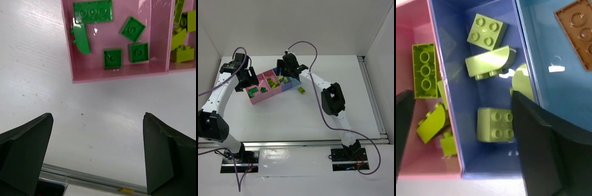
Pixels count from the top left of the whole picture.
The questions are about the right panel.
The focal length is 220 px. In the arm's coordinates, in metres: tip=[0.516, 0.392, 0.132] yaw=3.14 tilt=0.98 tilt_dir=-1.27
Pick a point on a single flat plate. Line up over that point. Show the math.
Single flat plate: at (587, 33)
Where the gripper would land: (503, 88)
Gap right in the picture: about 0.083 m
Gap up in the picture: about 0.053 m
Picture right, in the arm's axes = (cos(yaw), sin(yaw)) = (cos(3.14), sin(3.14)) = (-1.000, 0.002)
Picture up, in the arm's axes = (-sin(yaw), cos(yaw)) = (-0.002, -1.000)
Move = gap right * picture right + gap up * picture up = 0.083 * (-1.000, 0.002) + 0.053 * (-0.002, -1.000) = (-0.083, -0.053) m
Target = tip + move = (0.516, 0.392) + (-0.083, -0.053) = (0.433, 0.339) m
Length of the move = sqrt((-0.083)^2 + (-0.053)^2) = 0.098 m
Already lined up (within 0.02 m)? 0.098 >= 0.02, so no
